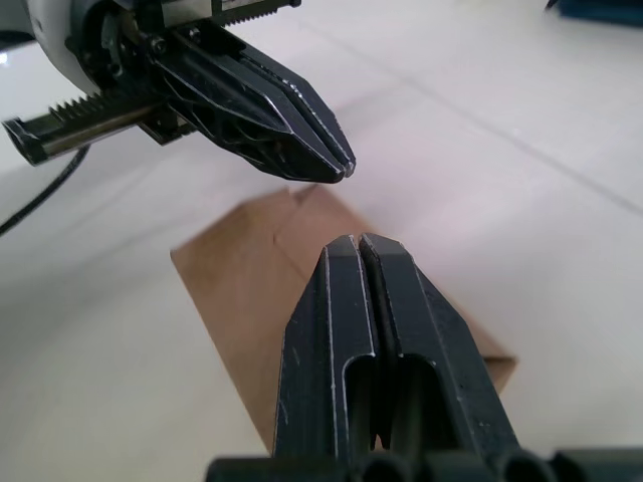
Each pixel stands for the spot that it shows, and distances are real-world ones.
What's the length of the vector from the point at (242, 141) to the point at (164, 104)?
Just about 3.8 cm.

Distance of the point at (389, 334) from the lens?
I'd say 6.3 cm.

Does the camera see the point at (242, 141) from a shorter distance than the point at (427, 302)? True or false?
false

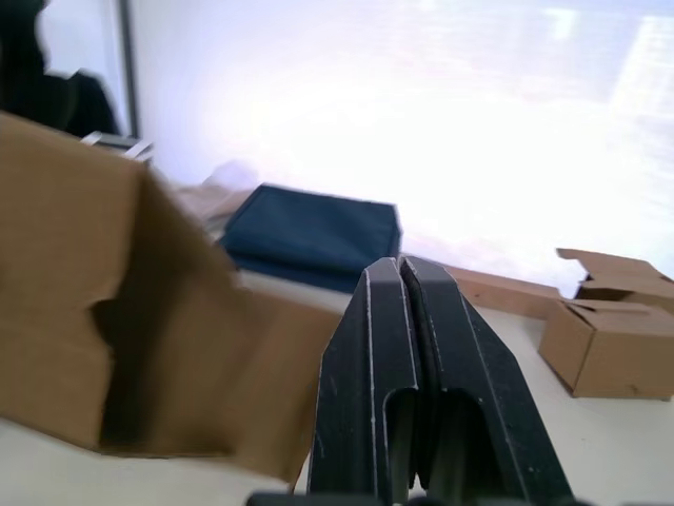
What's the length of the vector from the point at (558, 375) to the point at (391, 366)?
Just about 45.3 cm.

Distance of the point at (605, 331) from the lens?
I'd say 40.2 cm.

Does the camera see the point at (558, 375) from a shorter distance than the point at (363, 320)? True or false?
false

